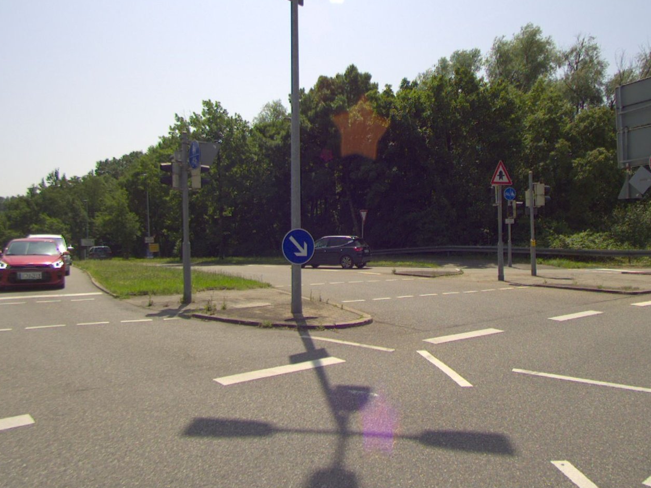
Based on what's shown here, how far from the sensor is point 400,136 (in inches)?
1266

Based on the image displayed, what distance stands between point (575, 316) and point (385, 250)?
25432mm

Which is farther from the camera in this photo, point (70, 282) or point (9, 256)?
point (70, 282)

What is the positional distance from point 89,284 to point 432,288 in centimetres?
1039

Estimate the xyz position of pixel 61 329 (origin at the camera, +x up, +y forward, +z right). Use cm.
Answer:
(-122, 780, -394)

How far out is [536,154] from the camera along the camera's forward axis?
31130 millimetres

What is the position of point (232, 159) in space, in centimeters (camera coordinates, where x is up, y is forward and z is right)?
(541, 3428, -615)

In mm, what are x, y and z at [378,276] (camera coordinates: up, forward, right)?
(-1065, 17924, 1850)

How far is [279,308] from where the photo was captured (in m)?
9.21

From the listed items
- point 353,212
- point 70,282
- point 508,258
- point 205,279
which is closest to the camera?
point 205,279

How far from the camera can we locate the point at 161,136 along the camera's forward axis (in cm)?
4529

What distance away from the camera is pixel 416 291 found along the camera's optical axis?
1256cm

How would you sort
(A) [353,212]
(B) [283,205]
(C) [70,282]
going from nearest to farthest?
(C) [70,282] < (A) [353,212] < (B) [283,205]

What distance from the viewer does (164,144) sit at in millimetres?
44872

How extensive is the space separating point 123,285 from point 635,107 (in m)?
15.4

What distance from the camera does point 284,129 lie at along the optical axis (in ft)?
113

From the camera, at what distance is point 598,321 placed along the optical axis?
27.5ft

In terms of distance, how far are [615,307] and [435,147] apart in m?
22.4

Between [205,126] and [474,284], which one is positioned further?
[205,126]

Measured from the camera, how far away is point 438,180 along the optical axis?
99.3 ft

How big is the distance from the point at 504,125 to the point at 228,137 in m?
18.1

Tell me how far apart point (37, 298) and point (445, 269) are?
598 inches

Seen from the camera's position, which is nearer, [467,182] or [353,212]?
[467,182]
